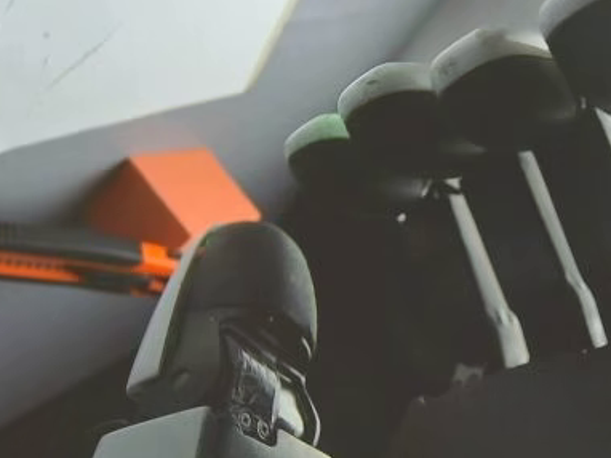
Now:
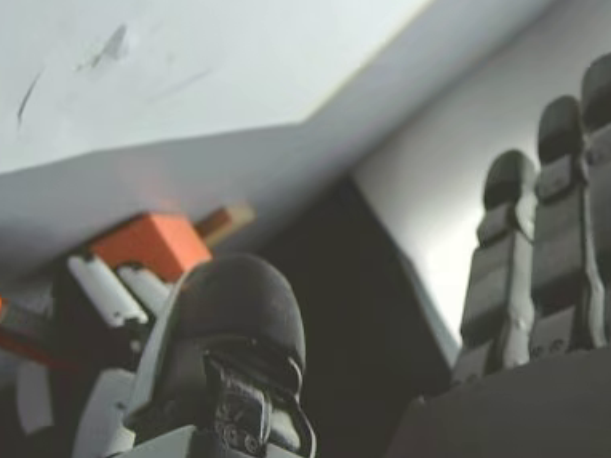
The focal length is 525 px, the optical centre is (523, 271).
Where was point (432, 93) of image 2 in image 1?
[389, 45]
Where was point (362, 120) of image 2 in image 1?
[317, 85]
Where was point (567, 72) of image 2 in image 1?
out of view
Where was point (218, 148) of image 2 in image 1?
[158, 131]
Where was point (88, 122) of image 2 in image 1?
out of view
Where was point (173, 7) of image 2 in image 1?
out of view
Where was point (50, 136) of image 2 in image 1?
out of view
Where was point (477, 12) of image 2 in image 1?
out of view
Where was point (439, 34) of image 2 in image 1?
out of view
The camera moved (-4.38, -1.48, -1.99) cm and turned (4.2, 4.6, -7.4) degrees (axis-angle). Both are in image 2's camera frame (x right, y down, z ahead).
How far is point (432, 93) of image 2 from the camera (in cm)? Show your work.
In image 1: (389, 45)
Lens distortion: small
Corrected for the turn = (389, 45) rotated by (-4.2, -4.6, 7.4) degrees = (376, 67)
Parallax in x = 376 - 432 = -56 px
Pixels from centre = 376 - 523 = -147 px
Depth = (focal length · move right - pixels from centre · move ahead) / parallax = (525 · (-4.38) - (-147) · (-1.99)) / (-56) = (-2299.5 - 292.53) / (-56) = -2592.03 / (-56) = 46.3 cm
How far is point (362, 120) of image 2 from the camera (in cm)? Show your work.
In image 1: (317, 85)
Lens distortion: small
Corrected for the turn = (317, 85) rotated by (-4.2, -4.6, 7.4) degrees = (297, 94)
Parallax in x = 297 - 362 = -65 px
Pixels from centre = 297 - 523 = -226 px
Depth = (focal length · move right - pixels from centre · move ahead) / parallax = (525 · (-4.38) - (-226) · (-1.99)) / (-65) = (-2299.5 - 449.74) / (-65) = -2749.24 / (-65) = 42.3 cm
